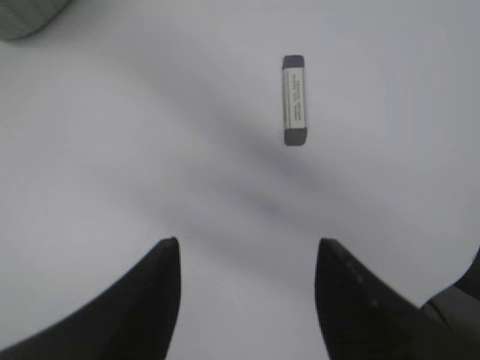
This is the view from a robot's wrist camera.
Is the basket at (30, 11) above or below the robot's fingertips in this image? In the image, the basket at (30, 11) is above the robot's fingertips.
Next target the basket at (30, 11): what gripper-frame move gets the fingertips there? Move the gripper 13.2 cm left, 8.3 cm up and 14.7 cm forward.
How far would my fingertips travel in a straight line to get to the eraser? My estimate: 17.8 cm.
